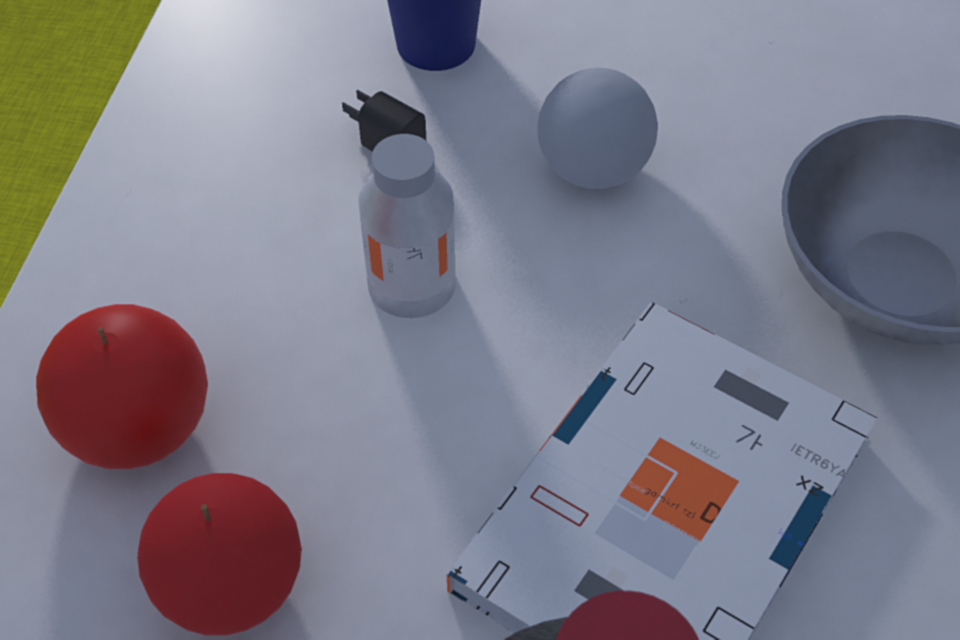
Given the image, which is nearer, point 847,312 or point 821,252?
point 847,312

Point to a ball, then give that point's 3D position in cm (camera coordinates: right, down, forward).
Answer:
(597, 128), at (6.2, -10.2, 69.9)

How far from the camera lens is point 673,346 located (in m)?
0.662

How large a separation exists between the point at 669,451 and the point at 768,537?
2.41 inches

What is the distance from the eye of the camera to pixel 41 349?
68.5cm

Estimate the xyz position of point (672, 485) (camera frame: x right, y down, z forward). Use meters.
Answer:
(0.090, 0.077, 0.615)

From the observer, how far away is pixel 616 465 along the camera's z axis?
2.039 feet

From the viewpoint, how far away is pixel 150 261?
0.720 m

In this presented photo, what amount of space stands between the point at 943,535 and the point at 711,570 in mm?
120

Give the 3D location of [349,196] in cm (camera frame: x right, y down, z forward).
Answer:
(-7.4, -7.0, 74.7)

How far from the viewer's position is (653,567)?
59.1cm

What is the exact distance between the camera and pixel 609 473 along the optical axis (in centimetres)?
61.9

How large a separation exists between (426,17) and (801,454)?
1.096ft

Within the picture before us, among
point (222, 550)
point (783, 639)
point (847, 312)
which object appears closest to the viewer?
point (222, 550)

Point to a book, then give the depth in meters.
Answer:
(667,487), 0.615 meters

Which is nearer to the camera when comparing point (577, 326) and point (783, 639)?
point (783, 639)

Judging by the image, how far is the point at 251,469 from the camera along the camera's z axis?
64.3 centimetres

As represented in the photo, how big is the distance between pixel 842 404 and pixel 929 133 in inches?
6.88

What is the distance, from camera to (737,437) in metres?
0.631
